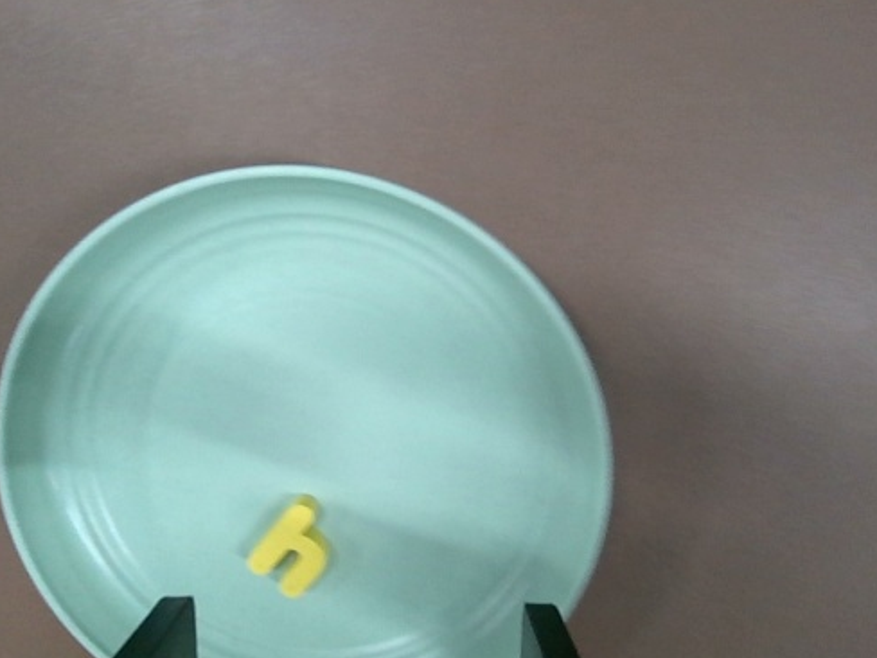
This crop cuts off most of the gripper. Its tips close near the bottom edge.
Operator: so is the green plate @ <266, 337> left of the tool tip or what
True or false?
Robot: True
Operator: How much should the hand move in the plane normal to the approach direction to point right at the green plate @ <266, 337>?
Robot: 3.6cm to the left / 7.2cm up
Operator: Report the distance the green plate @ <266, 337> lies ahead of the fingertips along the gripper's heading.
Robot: 7.8cm
